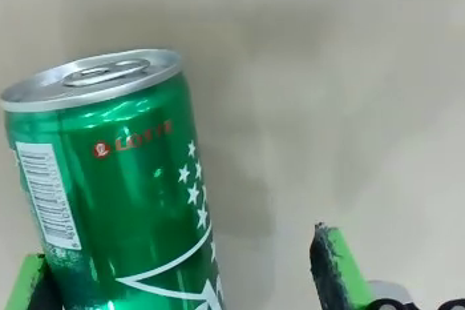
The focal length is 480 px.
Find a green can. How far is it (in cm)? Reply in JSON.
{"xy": [100, 127], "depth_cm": 11.2}
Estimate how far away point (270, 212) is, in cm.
17.0
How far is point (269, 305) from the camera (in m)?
0.185
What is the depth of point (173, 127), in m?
0.120
